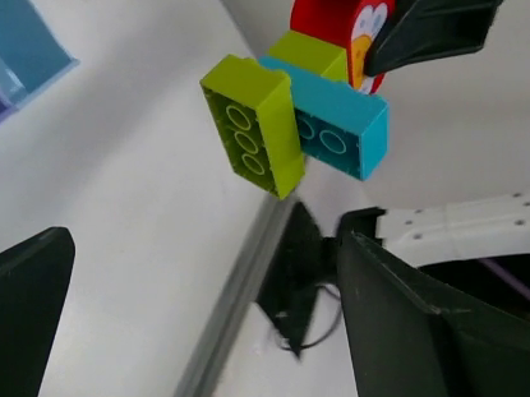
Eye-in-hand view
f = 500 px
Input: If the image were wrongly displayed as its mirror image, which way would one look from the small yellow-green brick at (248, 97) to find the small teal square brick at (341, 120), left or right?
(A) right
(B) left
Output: B
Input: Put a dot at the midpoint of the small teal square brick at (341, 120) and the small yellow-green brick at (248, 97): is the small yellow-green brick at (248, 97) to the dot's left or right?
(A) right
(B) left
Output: B
